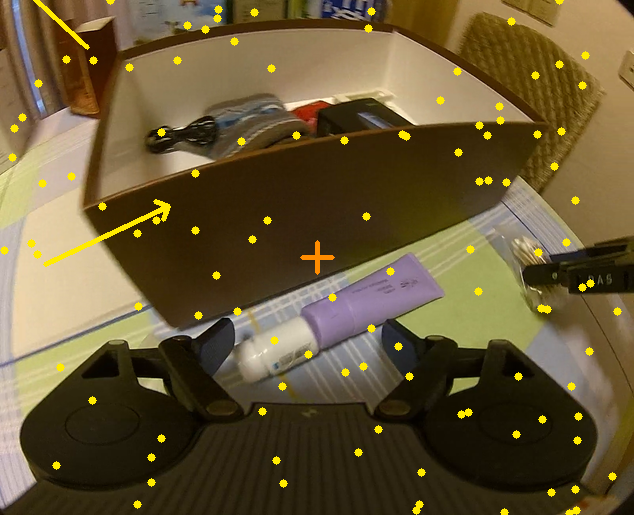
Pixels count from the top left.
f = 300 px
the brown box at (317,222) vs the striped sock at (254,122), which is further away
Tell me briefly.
the striped sock
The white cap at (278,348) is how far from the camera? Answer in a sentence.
That's 157 mm.
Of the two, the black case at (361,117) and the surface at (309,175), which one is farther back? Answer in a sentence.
The black case at (361,117) is further.
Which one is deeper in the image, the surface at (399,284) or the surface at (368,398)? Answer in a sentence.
That would be the surface at (399,284).
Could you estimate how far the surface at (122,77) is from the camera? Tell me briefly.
195 mm from the camera.
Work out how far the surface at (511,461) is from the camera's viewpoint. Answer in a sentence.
It's about 35 mm away.
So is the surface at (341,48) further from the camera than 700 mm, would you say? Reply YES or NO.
NO
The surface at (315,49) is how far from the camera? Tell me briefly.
Approximately 295 mm.
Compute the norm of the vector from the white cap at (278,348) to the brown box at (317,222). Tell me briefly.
roughly 72 mm
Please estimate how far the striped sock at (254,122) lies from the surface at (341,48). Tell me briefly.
Looks like 177 mm.
